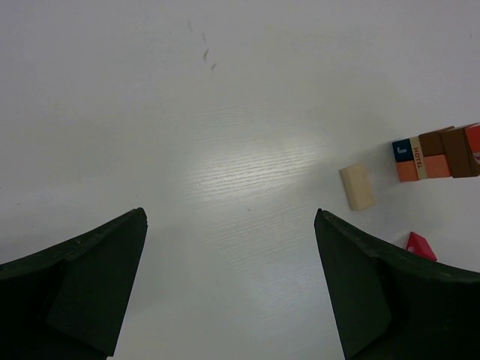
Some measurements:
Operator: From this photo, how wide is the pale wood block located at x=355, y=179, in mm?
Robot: Around 35 mm across.
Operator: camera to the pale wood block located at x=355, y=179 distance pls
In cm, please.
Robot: Somewhere near 39.5 cm.
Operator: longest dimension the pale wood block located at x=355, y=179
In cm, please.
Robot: About 6.1 cm.
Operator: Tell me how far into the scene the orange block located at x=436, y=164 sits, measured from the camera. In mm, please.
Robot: It's roughly 380 mm from the lens.
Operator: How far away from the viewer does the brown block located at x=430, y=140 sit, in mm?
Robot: Around 378 mm.
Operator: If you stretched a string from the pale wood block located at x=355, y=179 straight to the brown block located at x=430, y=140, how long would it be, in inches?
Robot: About 4.2 in apart.
